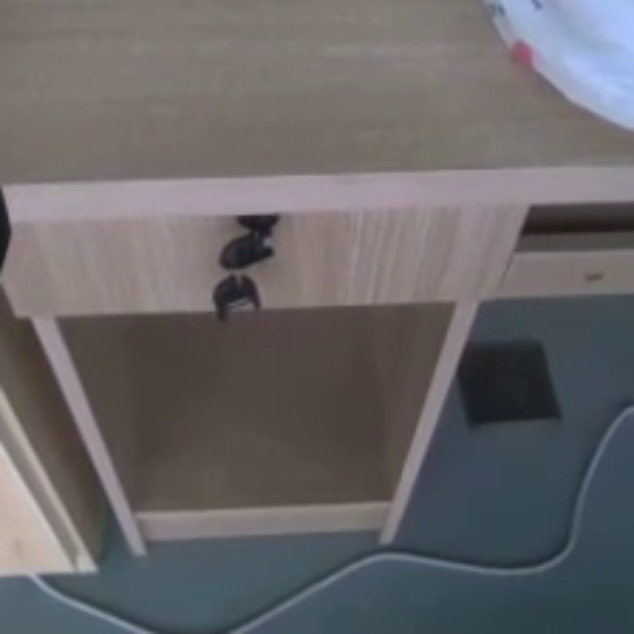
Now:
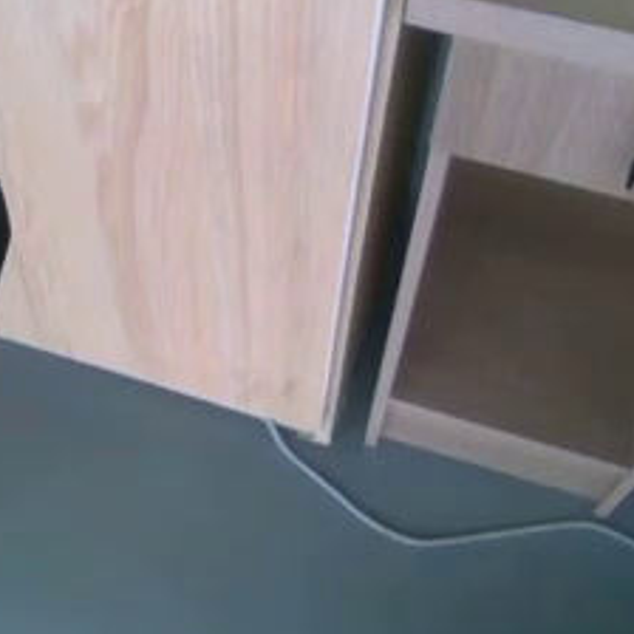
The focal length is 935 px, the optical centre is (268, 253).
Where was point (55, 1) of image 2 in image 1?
out of view
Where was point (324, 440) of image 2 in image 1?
[88, 569]
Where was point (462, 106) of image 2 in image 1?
[28, 276]
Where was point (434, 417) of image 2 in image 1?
[186, 515]
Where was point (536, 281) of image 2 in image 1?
[254, 334]
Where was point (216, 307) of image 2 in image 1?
out of view
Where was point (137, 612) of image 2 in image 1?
out of view
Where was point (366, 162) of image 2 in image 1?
out of view
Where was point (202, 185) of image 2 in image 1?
out of view
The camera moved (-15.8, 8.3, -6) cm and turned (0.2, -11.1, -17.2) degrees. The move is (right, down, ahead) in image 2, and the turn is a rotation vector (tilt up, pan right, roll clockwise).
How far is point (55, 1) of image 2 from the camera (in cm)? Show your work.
In image 1: out of view, so can't triangulate
Depth by eye ≈ 62.2 cm
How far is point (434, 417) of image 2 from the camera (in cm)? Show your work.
In image 1: (186, 515)
Lens distortion: small
Without the rotation = (186, 515) rotated by (-0.2, 11.1, 17.2) degrees = (291, 508)
Shift in x = 291 - 434 = -143 px
Pixels from centre = 291 - 268 = 23 px
Depth = (focal length * move right - pixels from centre * move ahead) / shift = (935 * (-15.8) - 23 * (-6)) / (-143) = (-14773 - (-138)) / (-143) = -14635 / (-143) = 102.3 cm
